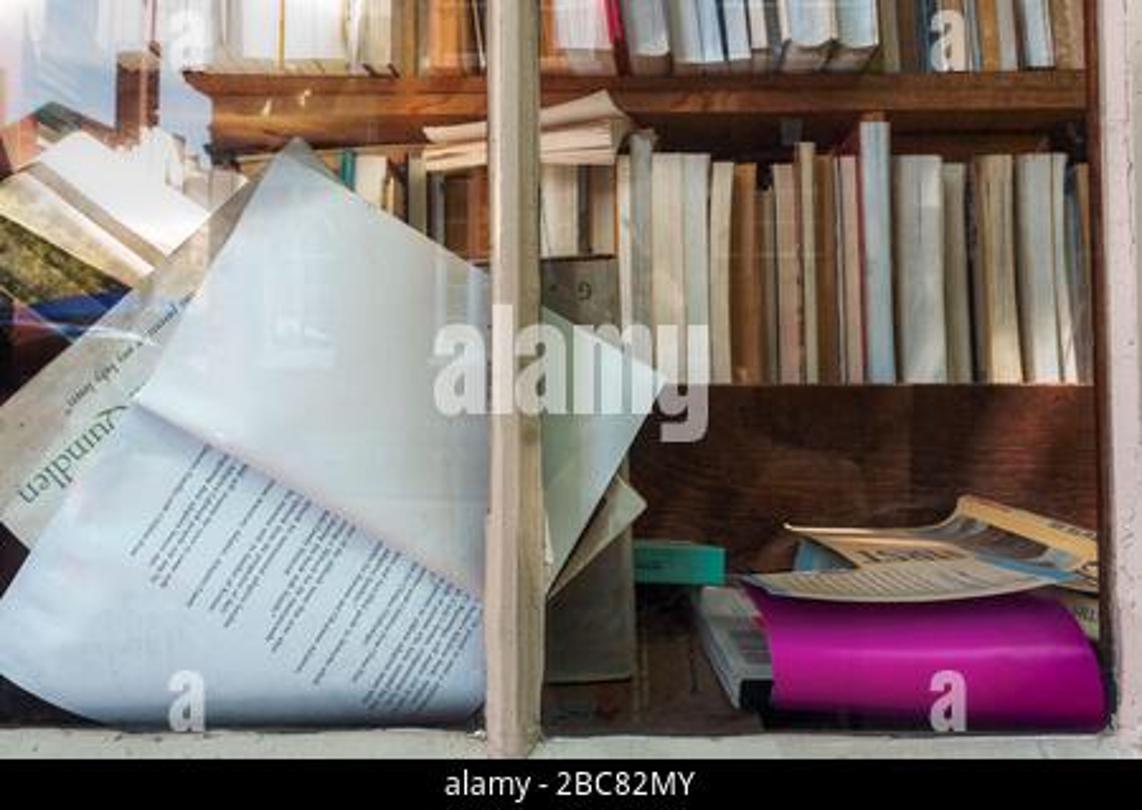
Pick the farther one: point [582, 656] or the white paperback book at [919, 270]. Answer: the white paperback book at [919, 270]
Pick the farther one: point [859, 473] or the green book at [678, 564]. Answer: point [859, 473]
Pick the farther one: the white book page at [336, 369] or the bookshelf at [757, 425]. Answer: the bookshelf
Pick the farther one: point [354, 369] or the brown hardcover book at [808, 255]. Answer: the brown hardcover book at [808, 255]
What's the z-distance of point [90, 305] from the camera in meters? Answer: 1.09m
Estimate the true distance between the bookshelf at [757, 425] and point [582, 656]. (Unit: meters) Answer: 0.45m
Any idea how far the brown hardcover book at [808, 255] is from the green book at [678, 564] in meters? Answer: 0.39m
